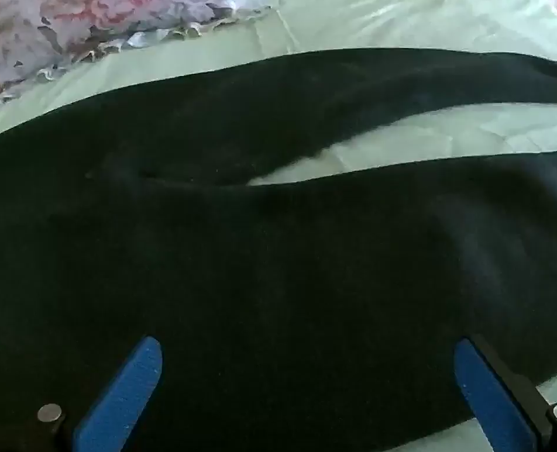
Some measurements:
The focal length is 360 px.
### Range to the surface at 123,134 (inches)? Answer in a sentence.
The range from the camera to the surface at 123,134 is 10.2 in.

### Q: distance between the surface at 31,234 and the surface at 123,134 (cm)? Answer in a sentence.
Between the surface at 31,234 and the surface at 123,134, the distance is 10.7 cm.

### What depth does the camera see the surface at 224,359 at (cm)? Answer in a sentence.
The surface at 224,359 appears at a camera distance of 13.5 cm.

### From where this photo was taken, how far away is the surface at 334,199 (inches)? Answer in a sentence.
From the lens, the surface at 334,199 is about 7.4 in away.

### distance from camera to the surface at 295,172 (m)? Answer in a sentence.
The camera sees the surface at 295,172 at a depth of 0.222 m.

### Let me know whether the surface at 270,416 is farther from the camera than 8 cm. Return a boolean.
True

